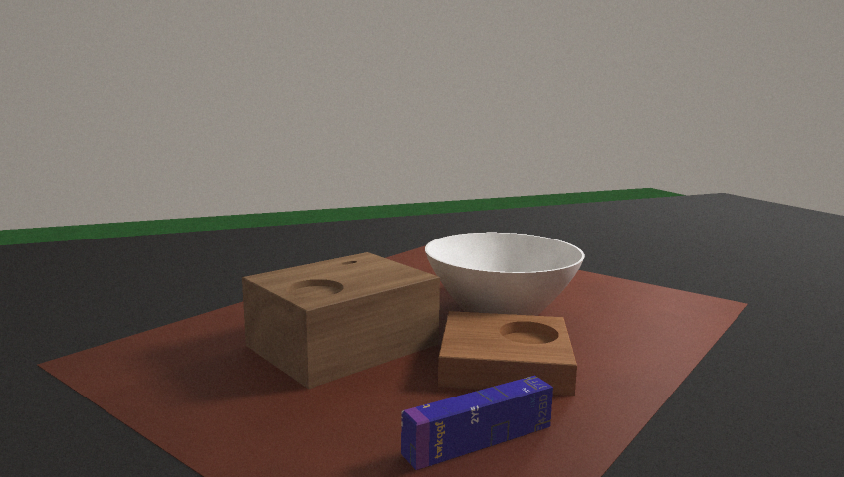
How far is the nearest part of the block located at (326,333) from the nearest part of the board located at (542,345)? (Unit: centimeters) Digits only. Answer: 0.5
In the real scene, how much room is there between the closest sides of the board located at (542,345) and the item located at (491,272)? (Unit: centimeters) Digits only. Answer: 1.3
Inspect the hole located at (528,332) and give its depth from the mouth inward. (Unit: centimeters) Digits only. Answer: 0.7
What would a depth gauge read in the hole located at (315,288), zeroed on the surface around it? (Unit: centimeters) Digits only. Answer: 0.4
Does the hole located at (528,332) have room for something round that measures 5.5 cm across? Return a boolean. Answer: false
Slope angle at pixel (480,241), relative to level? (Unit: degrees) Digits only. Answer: 67
